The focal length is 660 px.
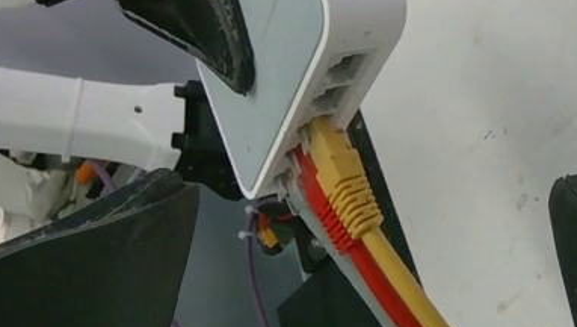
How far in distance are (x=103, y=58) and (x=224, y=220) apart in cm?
26.9

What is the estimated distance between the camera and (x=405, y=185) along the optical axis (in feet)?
1.78

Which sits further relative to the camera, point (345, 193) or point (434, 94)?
point (434, 94)

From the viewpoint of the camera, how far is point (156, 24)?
23.8 centimetres

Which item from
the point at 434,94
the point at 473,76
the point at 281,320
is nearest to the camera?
the point at 473,76

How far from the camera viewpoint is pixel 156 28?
0.781 ft

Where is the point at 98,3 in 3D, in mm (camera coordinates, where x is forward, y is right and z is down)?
(808, -224, -192)

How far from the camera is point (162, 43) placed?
34.40 inches

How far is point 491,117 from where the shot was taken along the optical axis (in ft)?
1.58

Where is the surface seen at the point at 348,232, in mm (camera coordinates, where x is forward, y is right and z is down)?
(189, 17, 19)

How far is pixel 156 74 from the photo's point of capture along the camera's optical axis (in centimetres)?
90.9

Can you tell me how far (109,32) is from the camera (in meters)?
0.84

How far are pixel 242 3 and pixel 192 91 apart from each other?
0.39 meters

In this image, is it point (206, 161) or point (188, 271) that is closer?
point (206, 161)

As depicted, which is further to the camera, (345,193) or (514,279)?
(514,279)

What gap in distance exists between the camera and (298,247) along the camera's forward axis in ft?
2.11

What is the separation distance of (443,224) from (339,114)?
334mm

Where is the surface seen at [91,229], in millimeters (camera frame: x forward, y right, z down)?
(108, -30, 10)

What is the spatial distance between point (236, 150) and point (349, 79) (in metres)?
0.07

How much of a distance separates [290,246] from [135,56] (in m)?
0.37

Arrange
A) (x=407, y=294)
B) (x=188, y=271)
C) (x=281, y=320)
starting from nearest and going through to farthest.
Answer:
(x=407, y=294), (x=281, y=320), (x=188, y=271)

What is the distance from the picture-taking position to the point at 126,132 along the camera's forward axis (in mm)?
545
